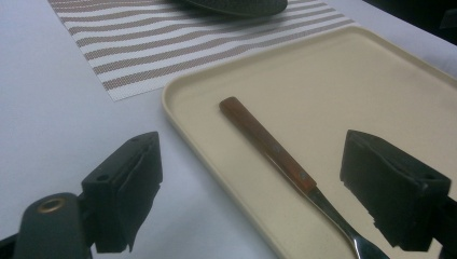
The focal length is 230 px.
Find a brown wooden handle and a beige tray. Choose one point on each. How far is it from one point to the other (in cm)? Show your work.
Brown wooden handle: at (234, 110), depth ~ 19.6 cm
Beige tray: at (335, 83), depth ~ 27.6 cm
Offset in the image plane ~ 12.8 cm
Depth offset = 27.6 - 19.6 = 8.0 cm
Total distance = sqrt(offset in the image plane**2 + depth offset**2) = sqrt(12.8**2 + 8.0**2) = 15.1 cm
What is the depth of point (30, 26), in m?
0.228
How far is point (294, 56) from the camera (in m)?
0.295
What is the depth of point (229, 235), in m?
0.141
